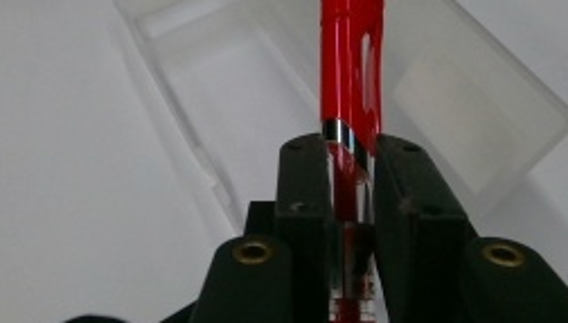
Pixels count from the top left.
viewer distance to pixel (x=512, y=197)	21.9 cm
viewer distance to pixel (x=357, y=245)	8.5 cm
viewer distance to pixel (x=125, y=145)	25.1 cm
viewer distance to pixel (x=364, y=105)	9.5 cm
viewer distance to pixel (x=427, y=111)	19.4 cm
